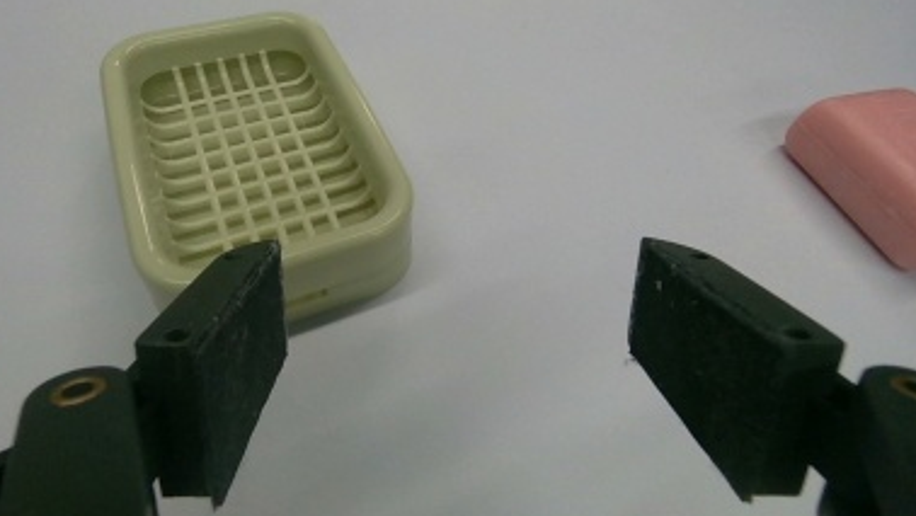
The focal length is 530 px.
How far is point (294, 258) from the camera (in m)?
0.151
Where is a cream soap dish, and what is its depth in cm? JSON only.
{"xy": [258, 163], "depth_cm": 18.8}
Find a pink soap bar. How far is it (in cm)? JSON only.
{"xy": [868, 170], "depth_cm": 20.2}
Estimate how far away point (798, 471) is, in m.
0.070
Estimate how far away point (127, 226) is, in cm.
15.2
